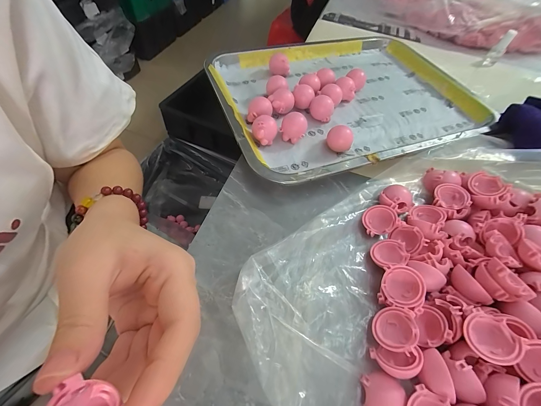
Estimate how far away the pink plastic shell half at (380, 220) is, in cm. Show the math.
Edges: (361, 218), (398, 218)
True size ≈ 3.5 cm
Apparent size = 398 - 361 = 37 px
Focal length ≈ 240 px
Distance = focal length · true size / apparent size = 240 · 3.5 / 37 = 22.7 cm
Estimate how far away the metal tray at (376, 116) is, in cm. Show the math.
Edges: (245, 159), (479, 99)
True size ≈ 34.0 cm
Apparent size = √((479 - 245)² + (159 - 99)²) = 242 px
Distance = focal length · true size / apparent size = 240 · 34.0 / 242 = 33.7 cm
